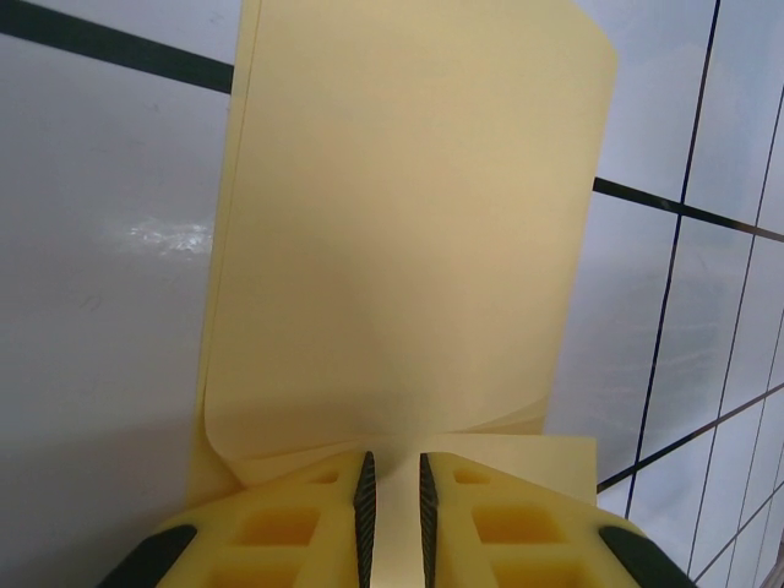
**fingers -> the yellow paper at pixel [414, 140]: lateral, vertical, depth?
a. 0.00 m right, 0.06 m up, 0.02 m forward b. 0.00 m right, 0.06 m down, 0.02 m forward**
a.

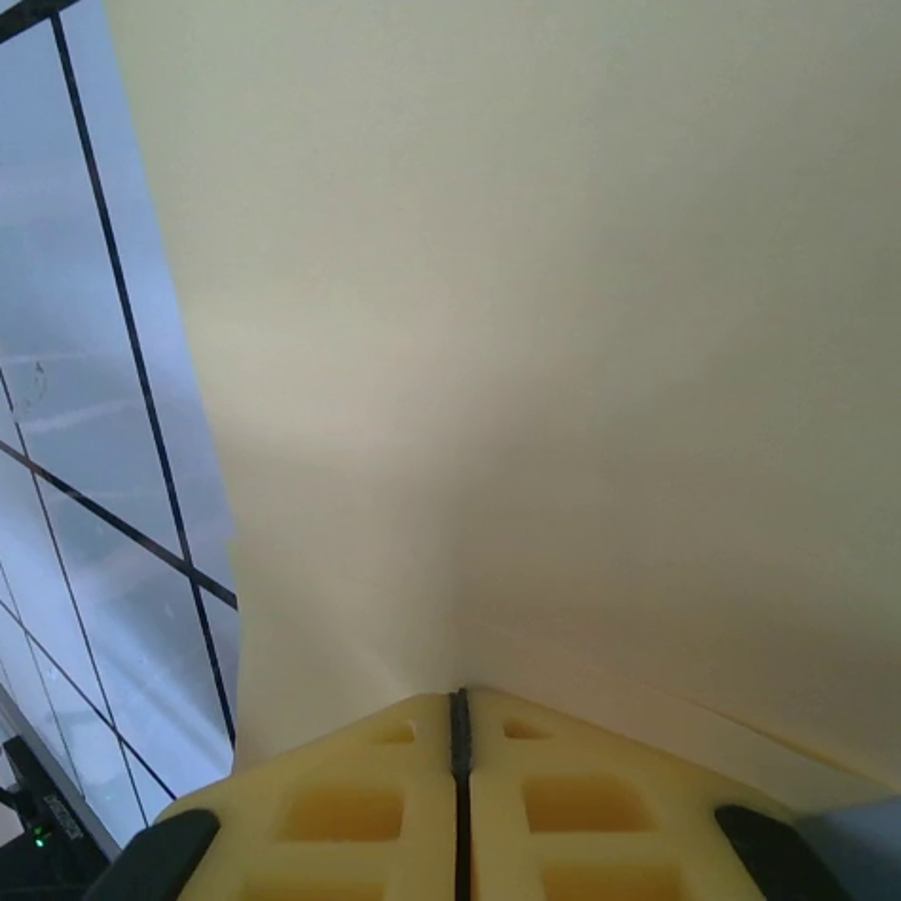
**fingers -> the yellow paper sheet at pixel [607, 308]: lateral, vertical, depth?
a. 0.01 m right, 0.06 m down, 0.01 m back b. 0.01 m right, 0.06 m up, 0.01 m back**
b.

